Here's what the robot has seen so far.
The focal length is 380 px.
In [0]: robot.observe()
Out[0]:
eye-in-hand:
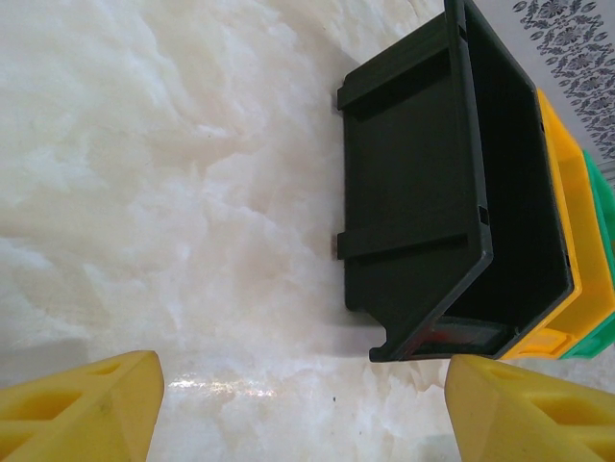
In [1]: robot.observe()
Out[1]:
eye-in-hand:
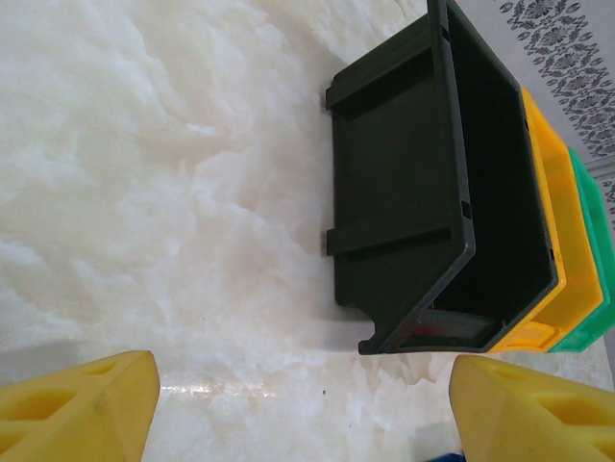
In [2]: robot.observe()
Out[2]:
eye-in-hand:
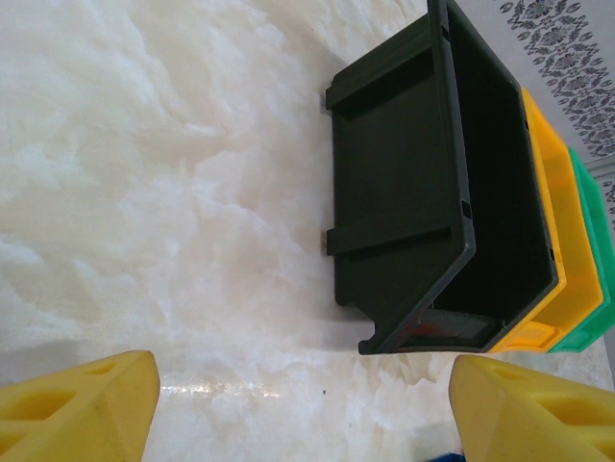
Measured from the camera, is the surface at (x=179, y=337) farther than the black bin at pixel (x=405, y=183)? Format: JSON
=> {"answer": false}
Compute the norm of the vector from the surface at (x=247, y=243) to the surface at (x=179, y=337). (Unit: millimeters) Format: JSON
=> {"answer_mm": 51}
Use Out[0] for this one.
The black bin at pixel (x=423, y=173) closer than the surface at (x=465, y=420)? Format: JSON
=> {"answer": false}
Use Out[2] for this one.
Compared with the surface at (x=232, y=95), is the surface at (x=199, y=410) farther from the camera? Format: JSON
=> {"answer": false}
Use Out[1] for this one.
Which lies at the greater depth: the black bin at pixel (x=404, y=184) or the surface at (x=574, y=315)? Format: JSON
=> {"answer": "surface at (x=574, y=315)"}
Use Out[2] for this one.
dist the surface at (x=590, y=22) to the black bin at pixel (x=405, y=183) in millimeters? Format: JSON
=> {"answer_mm": 501}
